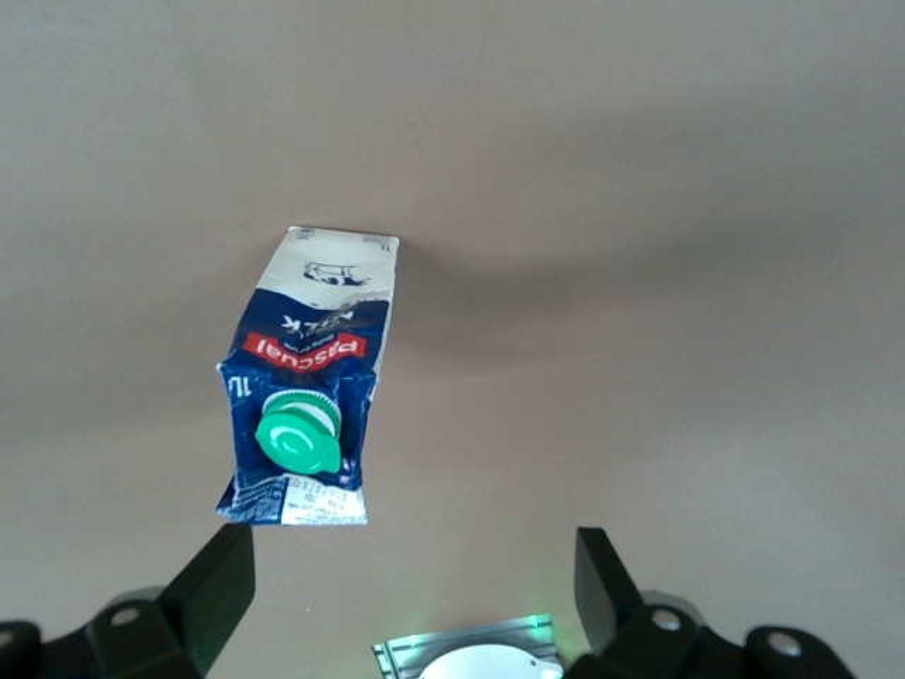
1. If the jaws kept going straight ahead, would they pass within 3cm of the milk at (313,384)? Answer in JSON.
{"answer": false}
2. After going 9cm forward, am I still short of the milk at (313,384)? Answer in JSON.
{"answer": false}
